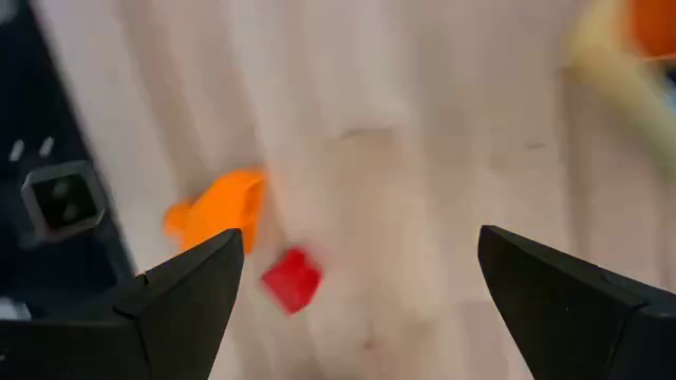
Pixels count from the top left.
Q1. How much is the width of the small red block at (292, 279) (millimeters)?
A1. 36 millimeters

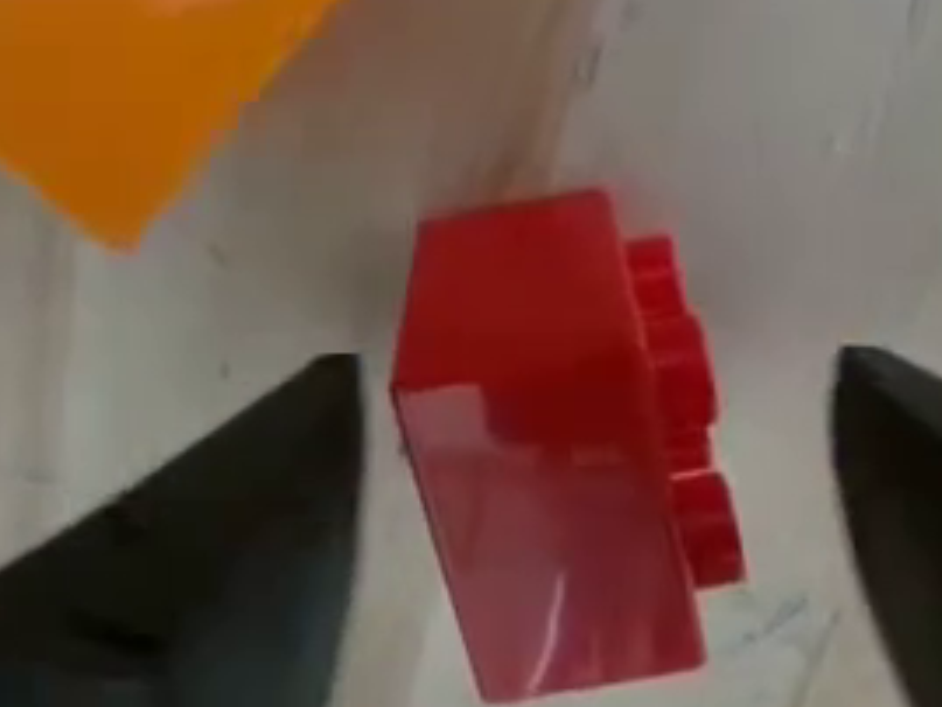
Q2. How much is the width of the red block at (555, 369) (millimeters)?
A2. 24 millimeters

